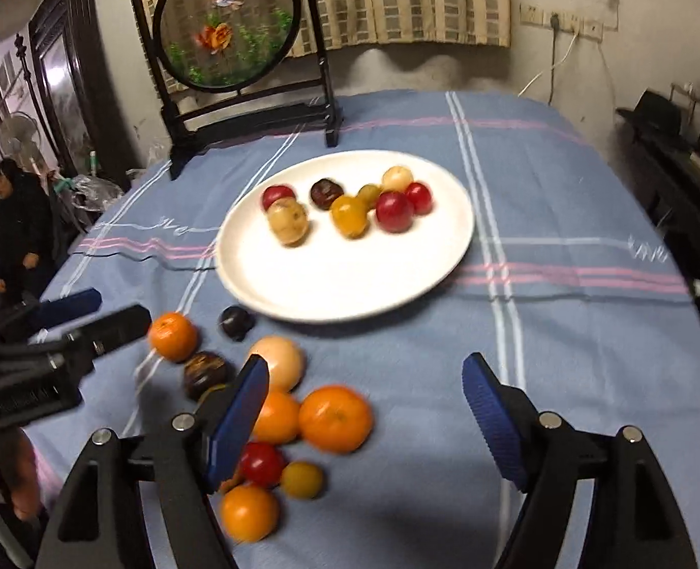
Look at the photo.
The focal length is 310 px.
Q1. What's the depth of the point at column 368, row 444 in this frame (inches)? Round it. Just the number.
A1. 7

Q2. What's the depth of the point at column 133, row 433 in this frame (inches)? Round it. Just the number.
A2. 8

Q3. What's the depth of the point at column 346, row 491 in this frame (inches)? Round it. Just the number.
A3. 7

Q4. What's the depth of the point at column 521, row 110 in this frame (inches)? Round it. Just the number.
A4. 18

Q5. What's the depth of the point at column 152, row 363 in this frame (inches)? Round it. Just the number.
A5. 10

